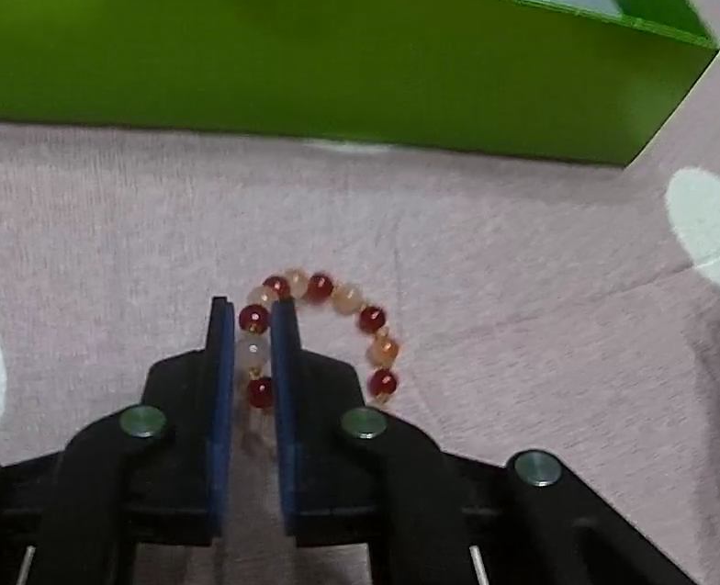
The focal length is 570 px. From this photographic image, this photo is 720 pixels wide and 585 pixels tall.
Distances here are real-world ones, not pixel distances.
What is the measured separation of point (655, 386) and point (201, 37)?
196 mm

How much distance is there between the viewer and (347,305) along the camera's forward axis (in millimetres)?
171

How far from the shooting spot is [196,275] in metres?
0.164

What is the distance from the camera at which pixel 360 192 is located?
0.628ft

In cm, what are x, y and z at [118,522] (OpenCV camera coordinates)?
(-2.9, 3.1, 6.4)

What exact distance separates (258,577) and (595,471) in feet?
0.356

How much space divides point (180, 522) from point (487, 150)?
178 millimetres

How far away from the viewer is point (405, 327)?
17.5 centimetres

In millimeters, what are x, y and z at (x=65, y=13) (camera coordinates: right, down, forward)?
(-82, -77, 128)

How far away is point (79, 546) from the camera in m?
0.057

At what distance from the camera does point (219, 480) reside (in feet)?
0.258

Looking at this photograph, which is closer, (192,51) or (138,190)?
(192,51)

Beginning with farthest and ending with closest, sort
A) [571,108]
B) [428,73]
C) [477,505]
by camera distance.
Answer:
[571,108] > [428,73] > [477,505]

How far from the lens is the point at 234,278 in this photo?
167 millimetres

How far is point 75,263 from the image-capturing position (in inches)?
6.10

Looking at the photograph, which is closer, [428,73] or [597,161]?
[428,73]

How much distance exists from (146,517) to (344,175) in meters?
0.144

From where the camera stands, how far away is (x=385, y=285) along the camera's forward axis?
179mm

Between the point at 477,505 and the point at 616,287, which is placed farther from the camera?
the point at 616,287

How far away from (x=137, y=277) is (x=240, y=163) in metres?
0.054

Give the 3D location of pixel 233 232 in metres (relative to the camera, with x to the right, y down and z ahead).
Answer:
(-0.040, -0.019, 0.174)

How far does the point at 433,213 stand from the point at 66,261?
122mm

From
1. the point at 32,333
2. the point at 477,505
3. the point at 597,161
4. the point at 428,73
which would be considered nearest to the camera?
the point at 477,505
